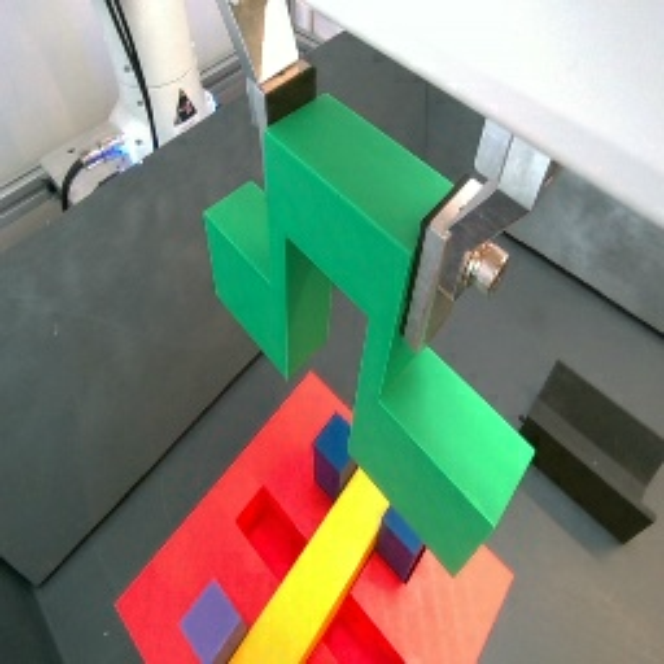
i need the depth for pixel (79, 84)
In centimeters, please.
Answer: 77.3 cm
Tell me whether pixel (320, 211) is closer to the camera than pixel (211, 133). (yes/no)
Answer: Yes
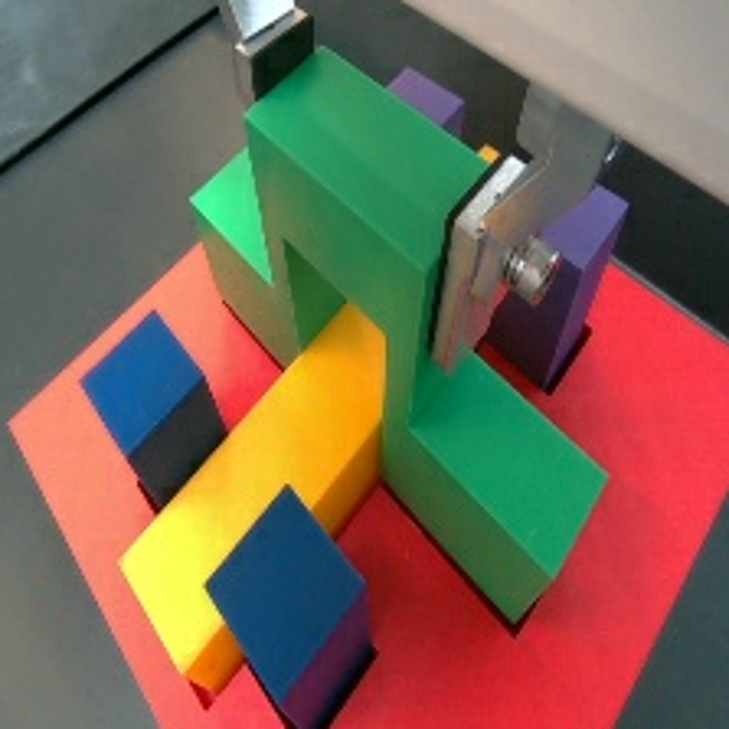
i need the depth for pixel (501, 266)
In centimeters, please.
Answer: 11.2 cm
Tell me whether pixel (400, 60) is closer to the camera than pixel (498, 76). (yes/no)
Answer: No
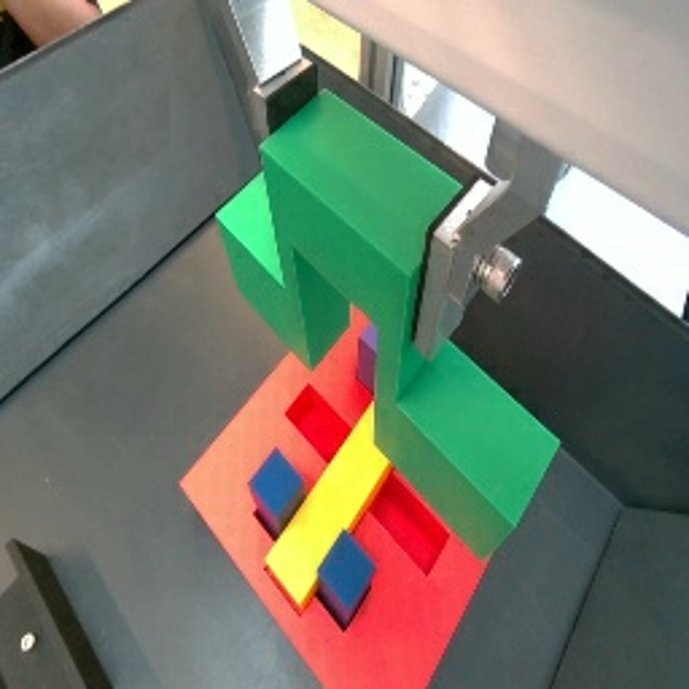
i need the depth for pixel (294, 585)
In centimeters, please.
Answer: 30.6 cm
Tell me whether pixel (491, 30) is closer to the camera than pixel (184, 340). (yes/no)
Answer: Yes
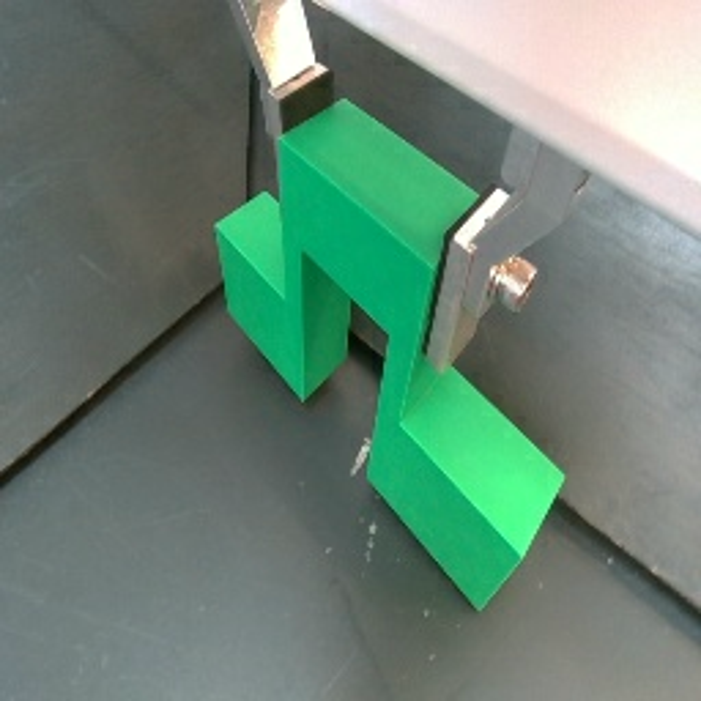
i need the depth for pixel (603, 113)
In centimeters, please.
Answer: 6.2 cm
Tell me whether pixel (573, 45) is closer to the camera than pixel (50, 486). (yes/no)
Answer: Yes
